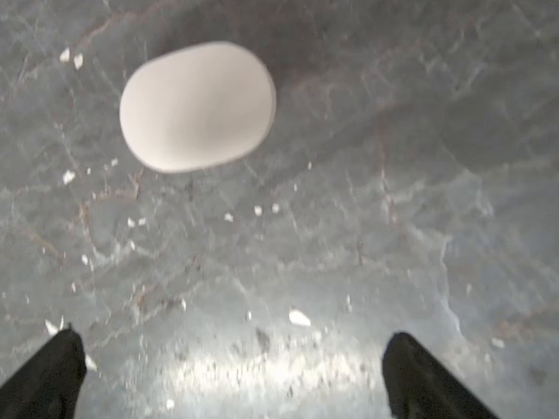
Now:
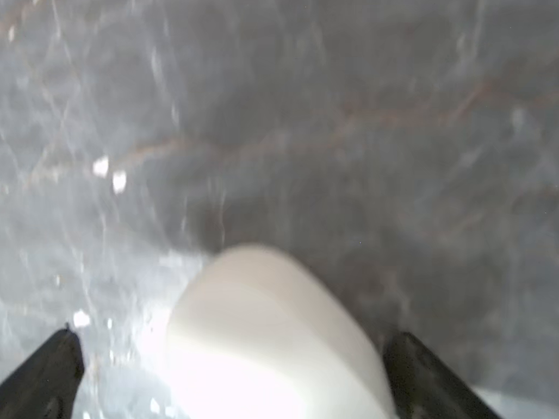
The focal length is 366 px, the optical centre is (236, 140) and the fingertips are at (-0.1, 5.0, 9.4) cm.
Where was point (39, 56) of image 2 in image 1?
out of view
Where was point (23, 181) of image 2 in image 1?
[13, 87]
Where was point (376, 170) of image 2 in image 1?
out of view
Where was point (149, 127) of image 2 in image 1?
[91, 16]
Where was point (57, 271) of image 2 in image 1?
[45, 146]
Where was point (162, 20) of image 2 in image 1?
out of view
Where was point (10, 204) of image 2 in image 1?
[5, 109]
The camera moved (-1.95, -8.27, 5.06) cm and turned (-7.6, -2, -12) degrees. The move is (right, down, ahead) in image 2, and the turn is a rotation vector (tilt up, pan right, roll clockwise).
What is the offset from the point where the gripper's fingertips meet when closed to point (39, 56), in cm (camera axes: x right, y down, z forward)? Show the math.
Same point in image 1: out of view, so can't triangulate
Depth by eye ≈ 11.5 cm
Right of the camera ≈ -6.1 cm
Down from the camera ≈ -2.5 cm
Offset = (right, down, depth) - fingertips = (-6.1, -2.5, 11.5) - (-0.1, 5.0, 9.4) = (-6.0, -7.5, 2.1) cm
Between the fingers? no
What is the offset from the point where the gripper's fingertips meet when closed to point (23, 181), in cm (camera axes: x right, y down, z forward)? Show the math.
Same point in image 1: (13, 87)
Lens distortion: small
With the camera's turn undone = (13, 87) rotated by (7.6, 2, 12) degrees = (43, -7)
Shift in y = -7 - 181 = -188 px
Pixels from centre = -7 - 140 = -147 px
Depth = (focal length · move down - pixels from centre · move ahead) / shift = (366 · (-8.27) - (-147) · 5.06) / (-188) = (-3026.82 - (-743.82)) / (-188) = -2283 / (-188) = 12.1 cm
Right of the camera = (x - centre x) · depth / focal length = (23 - 236) · 12.1 / 366 = -7.0 cm
Down from the camera = (y - centre y) · depth / focal length = (181 - 140) · 12.1 / 366 = 1.4 cm
Offset = (right, down, depth) - fingertips = (-7.0, 1.4, 12.1) - (-0.1, 5.0, 9.4) = (-6.9, -3.6, 2.7) cm
Between the fingers? no
